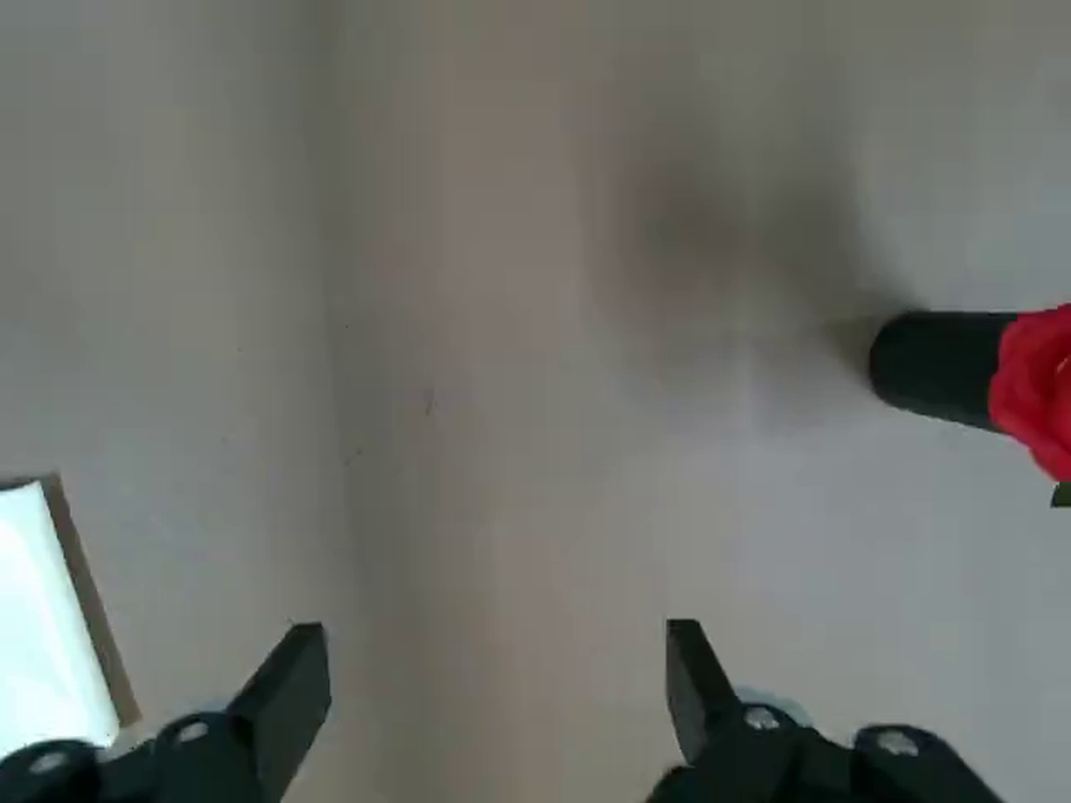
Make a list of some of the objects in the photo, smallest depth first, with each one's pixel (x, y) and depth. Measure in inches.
- red artificial rose: [1030, 392]; 12.2 in
- black cylindrical vase: [934, 365]; 20.2 in

